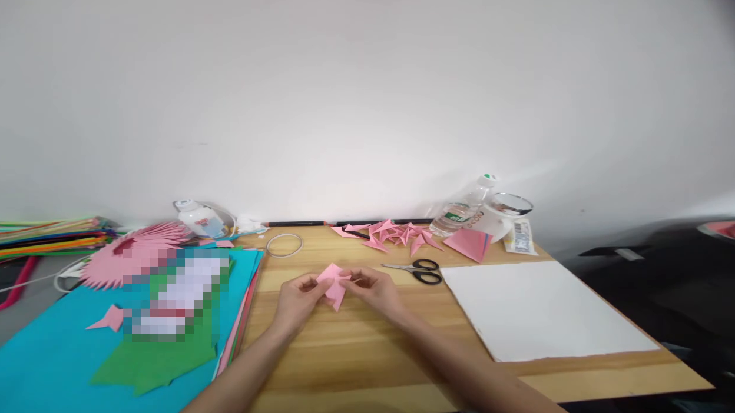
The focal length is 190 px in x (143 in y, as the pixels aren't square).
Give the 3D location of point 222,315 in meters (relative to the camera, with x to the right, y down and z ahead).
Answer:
(-0.235, 0.236, 0.268)

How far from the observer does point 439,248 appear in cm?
47.2

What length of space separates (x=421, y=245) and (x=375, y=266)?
13.7 centimetres

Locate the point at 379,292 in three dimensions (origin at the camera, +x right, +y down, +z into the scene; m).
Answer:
(0.016, 0.172, 0.283)

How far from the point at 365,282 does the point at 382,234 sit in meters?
0.174

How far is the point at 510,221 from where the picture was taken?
451 mm

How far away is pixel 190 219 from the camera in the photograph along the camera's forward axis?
32.6cm

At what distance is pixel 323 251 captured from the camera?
1.365 feet

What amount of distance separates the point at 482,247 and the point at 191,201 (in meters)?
0.626

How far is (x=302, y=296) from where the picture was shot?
0.259m

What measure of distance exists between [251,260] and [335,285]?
185mm

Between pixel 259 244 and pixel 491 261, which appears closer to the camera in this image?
pixel 259 244

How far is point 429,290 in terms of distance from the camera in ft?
1.238

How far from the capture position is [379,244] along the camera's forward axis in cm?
45.2

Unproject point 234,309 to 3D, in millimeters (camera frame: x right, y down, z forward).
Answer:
(-223, 232, 279)

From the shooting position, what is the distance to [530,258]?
1.596 ft

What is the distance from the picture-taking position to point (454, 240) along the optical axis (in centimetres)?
49.6

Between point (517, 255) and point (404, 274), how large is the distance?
28.7cm

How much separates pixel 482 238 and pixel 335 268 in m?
0.336
